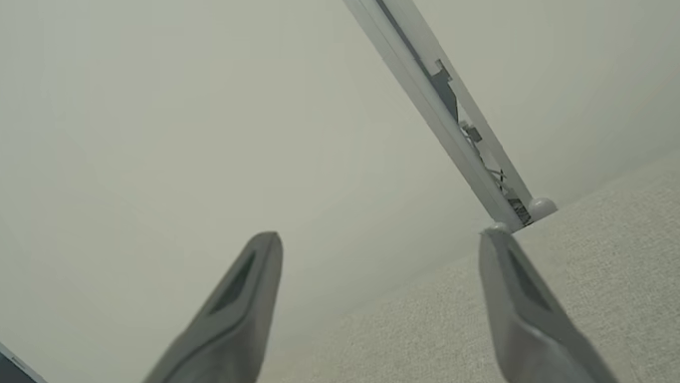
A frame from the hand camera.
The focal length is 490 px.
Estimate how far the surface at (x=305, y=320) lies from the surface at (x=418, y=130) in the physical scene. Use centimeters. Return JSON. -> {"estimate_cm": 40.7}
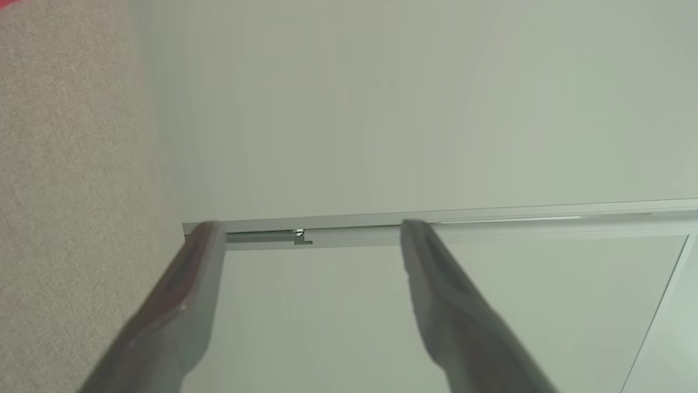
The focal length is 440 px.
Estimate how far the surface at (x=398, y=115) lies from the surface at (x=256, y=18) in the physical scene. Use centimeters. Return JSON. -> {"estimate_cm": 26.8}
